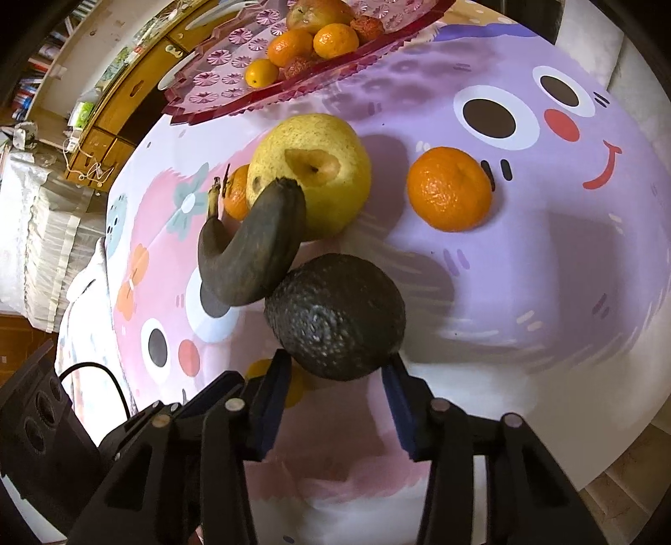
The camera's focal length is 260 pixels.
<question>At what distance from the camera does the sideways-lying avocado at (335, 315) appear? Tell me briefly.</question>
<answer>From the viewpoint of this photo, the sideways-lying avocado at (335, 315) is 9.3 cm away.</answer>
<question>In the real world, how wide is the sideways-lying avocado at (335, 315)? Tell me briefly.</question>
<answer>The real-world width of the sideways-lying avocado at (335, 315) is close to 5.3 cm.</answer>
